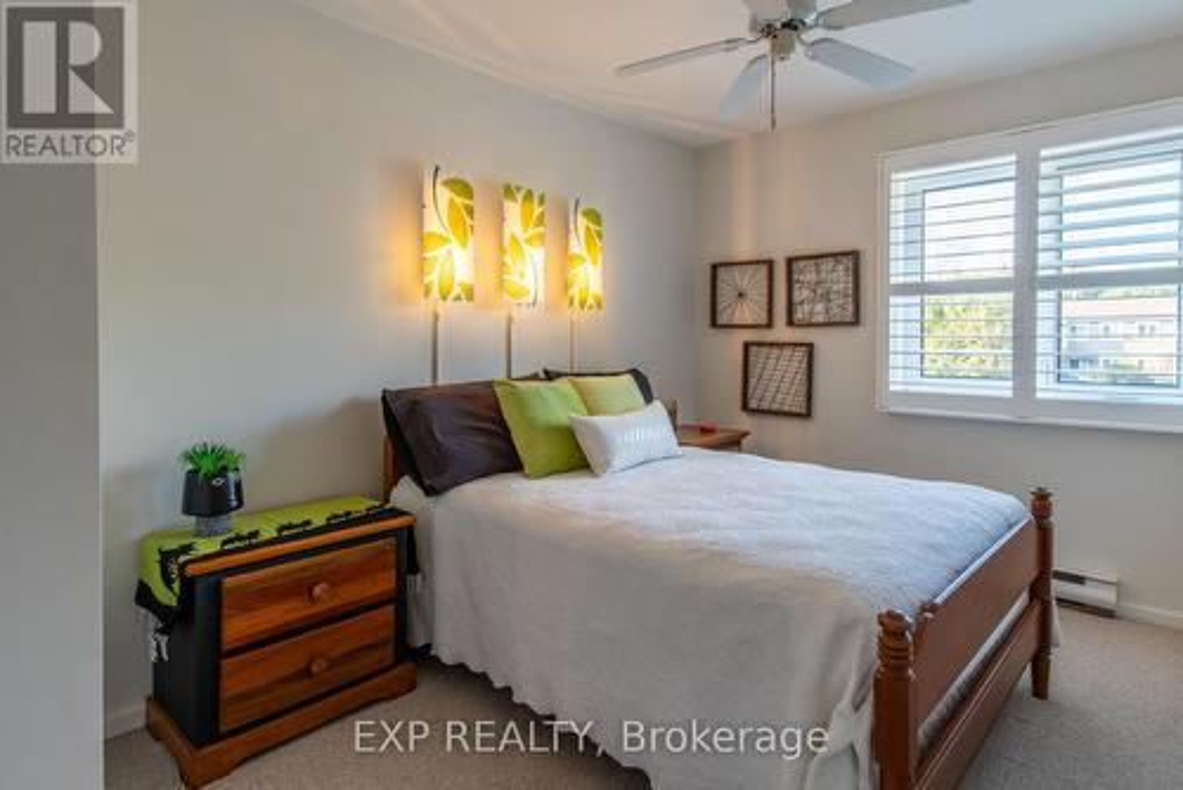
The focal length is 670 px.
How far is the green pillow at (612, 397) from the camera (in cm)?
315.8
